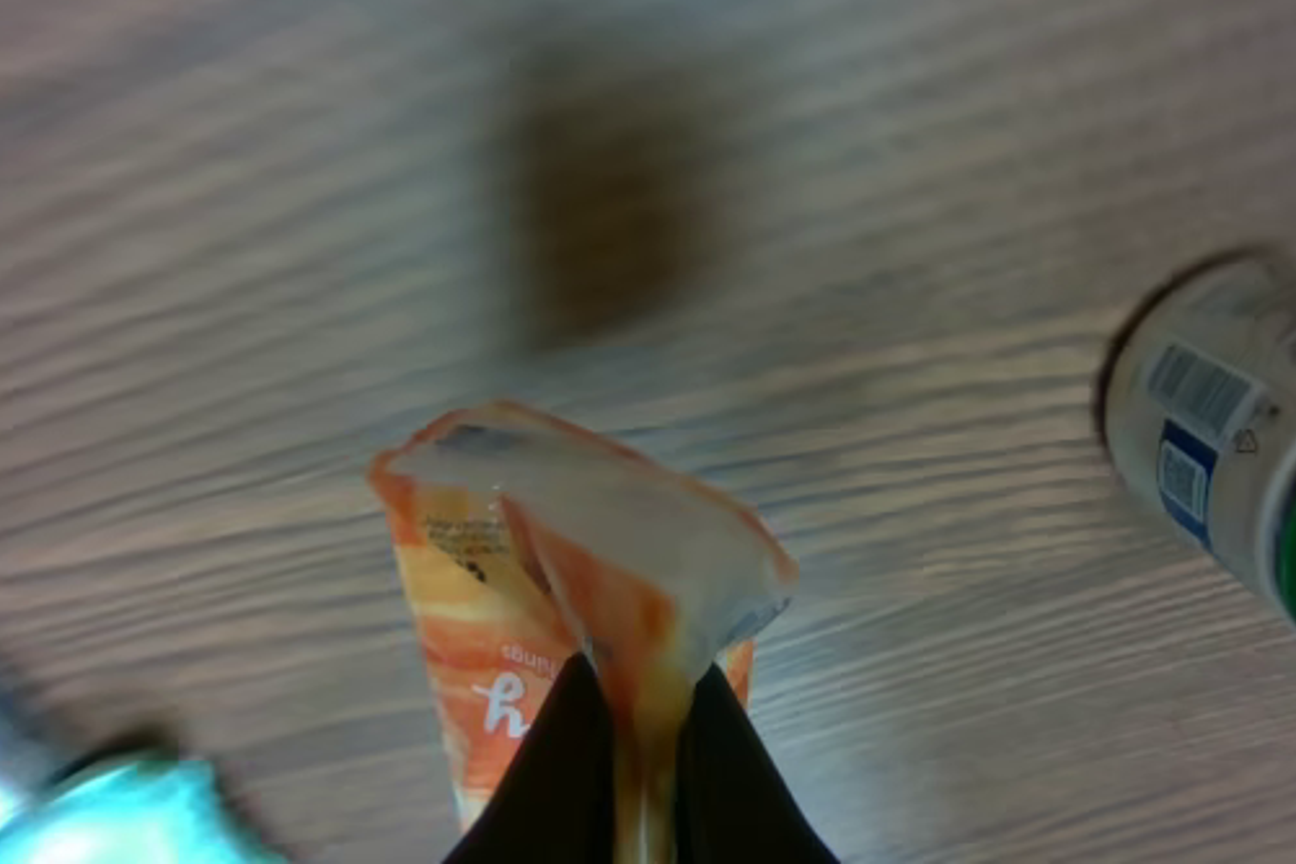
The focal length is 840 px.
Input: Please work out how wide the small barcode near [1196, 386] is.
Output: Roughly 1.2 centimeters.
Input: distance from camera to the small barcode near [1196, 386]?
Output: Roughly 16.7 centimeters.
